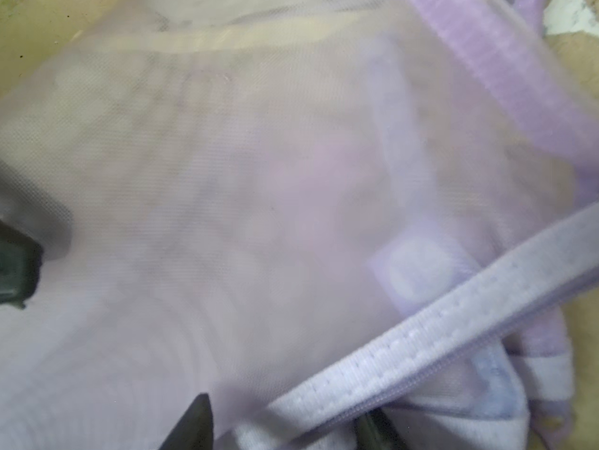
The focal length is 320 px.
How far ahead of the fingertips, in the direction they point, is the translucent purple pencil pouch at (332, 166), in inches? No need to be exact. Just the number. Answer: 2
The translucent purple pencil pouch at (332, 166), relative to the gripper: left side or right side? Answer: right
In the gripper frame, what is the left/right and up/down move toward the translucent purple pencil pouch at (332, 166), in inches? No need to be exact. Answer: 1 right, then 2 up
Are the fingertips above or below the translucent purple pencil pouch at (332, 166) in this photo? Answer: below
